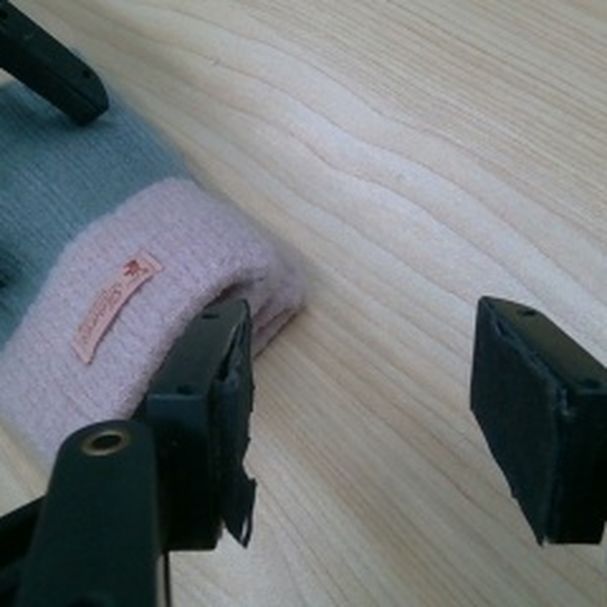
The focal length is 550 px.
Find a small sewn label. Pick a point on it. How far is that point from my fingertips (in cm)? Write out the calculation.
Where the fingertips would meet: pixel (361, 335), depth ~ 11.2 cm
Small sewn label: pixel (142, 266), depth ~ 14.5 cm
Forward = object depth - fingertip depth = 14.5 - 11.2 = 3.3 cm
Right of the fingertips ~ -5.5 cm
Down from the fingertips ~ -1.6 cm
Distance = sqrt(forward**2 + right**2 + down**2) = sqrt(3.3**2 + (-5.5)**2 + (-1.6)**2) = 6.6 cm
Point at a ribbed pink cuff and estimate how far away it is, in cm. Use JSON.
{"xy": [56, 393], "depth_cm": 14.3}
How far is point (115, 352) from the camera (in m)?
0.139
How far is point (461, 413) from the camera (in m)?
0.159
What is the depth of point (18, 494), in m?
0.168
